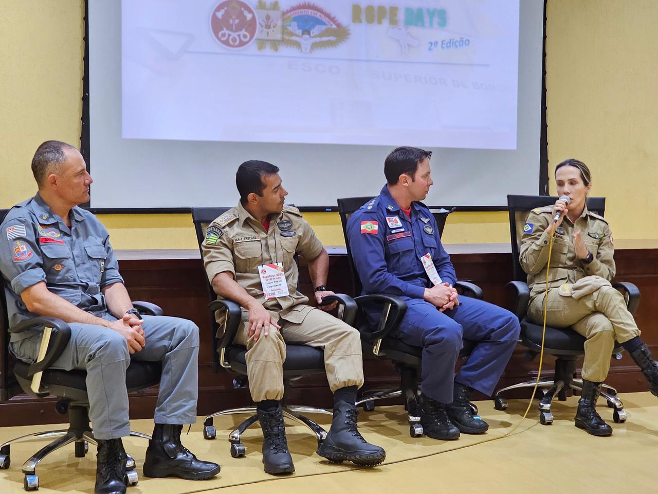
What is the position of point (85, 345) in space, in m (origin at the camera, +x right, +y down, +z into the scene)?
(-0.84, 0.34, 2.36)

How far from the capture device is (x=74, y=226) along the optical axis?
8.87 feet

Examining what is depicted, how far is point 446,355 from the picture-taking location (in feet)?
9.59

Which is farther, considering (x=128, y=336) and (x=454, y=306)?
(x=454, y=306)

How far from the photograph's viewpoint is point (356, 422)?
9.80 feet

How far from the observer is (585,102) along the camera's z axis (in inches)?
196

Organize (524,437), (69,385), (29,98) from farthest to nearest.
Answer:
(29,98), (524,437), (69,385)

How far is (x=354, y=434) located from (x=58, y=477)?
3.70 feet

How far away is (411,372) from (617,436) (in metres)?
0.97

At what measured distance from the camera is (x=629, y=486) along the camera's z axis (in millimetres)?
2498

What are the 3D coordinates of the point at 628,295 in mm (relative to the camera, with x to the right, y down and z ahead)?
(1470, 236, 3365)

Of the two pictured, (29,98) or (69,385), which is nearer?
(69,385)

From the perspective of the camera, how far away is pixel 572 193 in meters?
3.39

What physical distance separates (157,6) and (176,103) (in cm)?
58

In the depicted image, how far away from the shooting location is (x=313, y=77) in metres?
4.45

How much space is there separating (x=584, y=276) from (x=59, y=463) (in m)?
2.57

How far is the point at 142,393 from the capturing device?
3203 millimetres

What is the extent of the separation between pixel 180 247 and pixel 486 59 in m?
2.44

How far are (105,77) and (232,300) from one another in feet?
6.60

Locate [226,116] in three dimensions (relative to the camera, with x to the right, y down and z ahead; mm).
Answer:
(-644, -818, 4309)

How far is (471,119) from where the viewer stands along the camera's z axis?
15.5ft

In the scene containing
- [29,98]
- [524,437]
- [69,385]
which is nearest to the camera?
[69,385]
